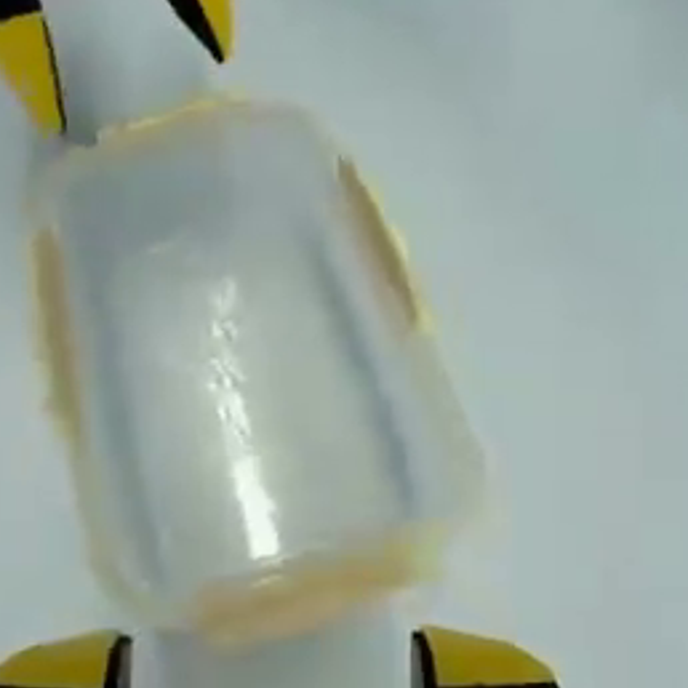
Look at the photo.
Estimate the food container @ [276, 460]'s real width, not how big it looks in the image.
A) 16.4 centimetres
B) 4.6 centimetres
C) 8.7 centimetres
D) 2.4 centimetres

A)

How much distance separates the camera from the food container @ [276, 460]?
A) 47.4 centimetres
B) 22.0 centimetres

B)

